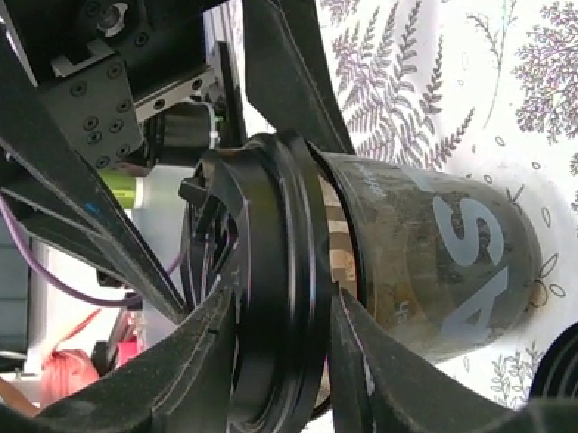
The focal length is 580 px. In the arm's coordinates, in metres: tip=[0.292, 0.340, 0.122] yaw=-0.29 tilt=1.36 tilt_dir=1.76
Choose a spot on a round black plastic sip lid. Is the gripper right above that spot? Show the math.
Round black plastic sip lid: pixel (254, 218)
Going straight down, the gripper lands at: (416, 303)
Gap right in the picture ≈ 0.009 m (measured parallel to the ground, though from here the point appears left of the landing spot)
Gap up in the picture ≈ 0.018 m
Picture right, in the arm's axes = (cos(yaw), sin(yaw)) = (cos(-0.29), sin(-0.29)) = (0.958, -0.286)
Picture up, in the arm's axes = (-sin(yaw), cos(yaw)) = (0.286, 0.958)
Move = gap right × picture right + gap up × picture up = 0.009 × (0.958, -0.286) + 0.018 × (0.286, 0.958) = (0.014, 0.015) m
New position = tip + move = (0.292, 0.340) + (0.014, 0.015) = (0.306, 0.355) m
Length of the move = √(0.014² + 0.015²) = 0.021 m
Lined up (within 0.02 m)? 0.021 ≥ 0.02, so no
